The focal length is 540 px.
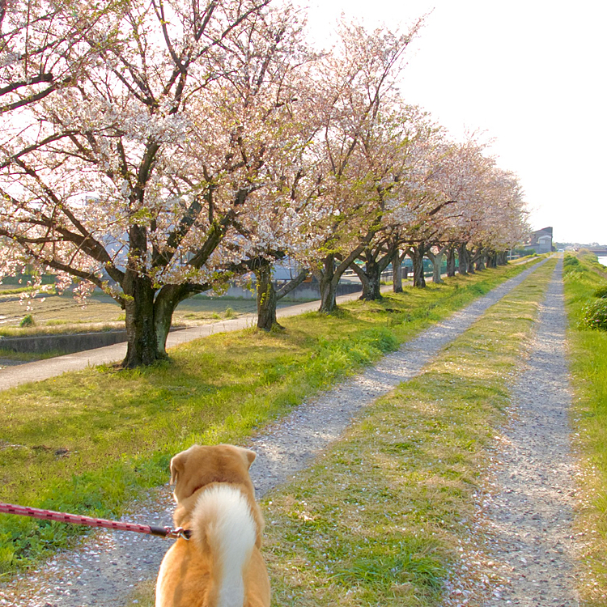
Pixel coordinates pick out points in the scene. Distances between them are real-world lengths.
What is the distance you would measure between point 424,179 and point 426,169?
914mm

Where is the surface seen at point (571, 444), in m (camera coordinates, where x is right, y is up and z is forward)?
(3.67, -1.93, 7.36)

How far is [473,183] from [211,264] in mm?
19923

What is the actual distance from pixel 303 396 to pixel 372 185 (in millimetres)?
11766

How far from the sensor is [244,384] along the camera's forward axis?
1207 centimetres

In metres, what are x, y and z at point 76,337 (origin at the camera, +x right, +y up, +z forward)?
(-8.91, -1.35, 21.14)

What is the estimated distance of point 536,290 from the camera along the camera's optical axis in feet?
116

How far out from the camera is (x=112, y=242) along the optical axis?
540 inches

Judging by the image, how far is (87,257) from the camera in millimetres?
15000

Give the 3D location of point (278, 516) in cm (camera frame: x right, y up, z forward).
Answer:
(-24, -202, 509)

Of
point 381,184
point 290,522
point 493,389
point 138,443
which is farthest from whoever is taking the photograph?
point 381,184

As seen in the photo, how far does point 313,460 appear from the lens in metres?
6.70

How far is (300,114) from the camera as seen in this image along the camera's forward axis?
17.8 metres

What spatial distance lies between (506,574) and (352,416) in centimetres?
451

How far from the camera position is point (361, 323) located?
2134 cm

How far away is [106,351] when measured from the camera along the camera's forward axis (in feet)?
61.4

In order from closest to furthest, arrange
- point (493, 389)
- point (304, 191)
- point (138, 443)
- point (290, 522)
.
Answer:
1. point (290, 522)
2. point (138, 443)
3. point (493, 389)
4. point (304, 191)

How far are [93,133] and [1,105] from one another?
2.31m

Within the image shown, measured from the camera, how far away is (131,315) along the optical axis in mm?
14328

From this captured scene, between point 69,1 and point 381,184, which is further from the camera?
point 381,184

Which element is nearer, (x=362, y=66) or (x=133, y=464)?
(x=133, y=464)

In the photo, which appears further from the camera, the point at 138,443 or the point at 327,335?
the point at 327,335

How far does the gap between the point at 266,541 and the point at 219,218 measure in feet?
33.1
